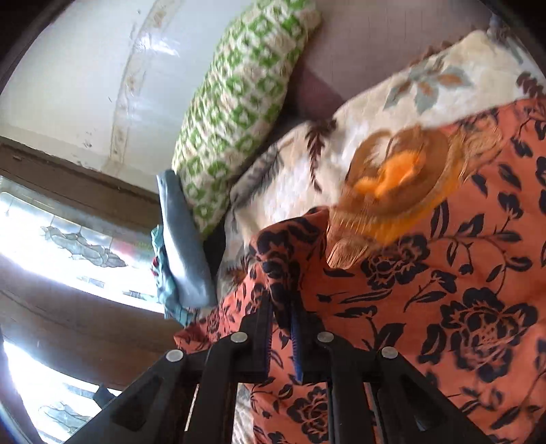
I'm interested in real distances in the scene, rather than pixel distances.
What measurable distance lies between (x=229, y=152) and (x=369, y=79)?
0.308 meters

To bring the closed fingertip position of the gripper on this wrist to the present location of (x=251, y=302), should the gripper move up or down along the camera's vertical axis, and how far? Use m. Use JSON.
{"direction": "down", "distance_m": 0.058}

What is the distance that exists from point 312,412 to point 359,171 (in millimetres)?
296

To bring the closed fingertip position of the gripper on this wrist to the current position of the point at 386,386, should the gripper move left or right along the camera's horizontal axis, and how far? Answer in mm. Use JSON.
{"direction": "right", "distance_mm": 36}

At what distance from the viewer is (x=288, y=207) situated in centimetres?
34.8

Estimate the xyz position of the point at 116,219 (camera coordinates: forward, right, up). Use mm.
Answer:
(812, -802, 105)

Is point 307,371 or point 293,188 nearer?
point 307,371

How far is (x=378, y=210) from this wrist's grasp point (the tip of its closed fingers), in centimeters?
13.9

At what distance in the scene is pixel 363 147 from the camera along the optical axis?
25.5 cm

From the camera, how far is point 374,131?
246 mm

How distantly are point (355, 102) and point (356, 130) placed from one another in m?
0.056

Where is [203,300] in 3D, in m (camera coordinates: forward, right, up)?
(0.453, -0.170, -0.139)

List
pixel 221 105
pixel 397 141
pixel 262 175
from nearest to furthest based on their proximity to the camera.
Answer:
pixel 397 141
pixel 221 105
pixel 262 175

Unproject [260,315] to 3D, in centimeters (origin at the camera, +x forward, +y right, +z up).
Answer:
(9.6, -0.8, -3.6)

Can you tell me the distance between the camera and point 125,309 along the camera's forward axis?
71.1 cm

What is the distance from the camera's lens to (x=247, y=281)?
1.127 feet

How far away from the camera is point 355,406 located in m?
0.045

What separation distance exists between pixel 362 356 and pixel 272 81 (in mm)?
376

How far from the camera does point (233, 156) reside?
0.373 meters

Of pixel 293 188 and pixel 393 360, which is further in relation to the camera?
pixel 293 188

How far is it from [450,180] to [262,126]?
0.315m

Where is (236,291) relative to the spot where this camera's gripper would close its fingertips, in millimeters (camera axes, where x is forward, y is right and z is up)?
(243, -75, -57)

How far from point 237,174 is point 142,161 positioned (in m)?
0.822

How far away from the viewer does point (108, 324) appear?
0.630m

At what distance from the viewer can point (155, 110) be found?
2.062 feet

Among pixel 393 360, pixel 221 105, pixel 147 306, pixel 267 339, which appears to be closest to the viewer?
pixel 393 360

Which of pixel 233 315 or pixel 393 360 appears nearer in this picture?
pixel 393 360
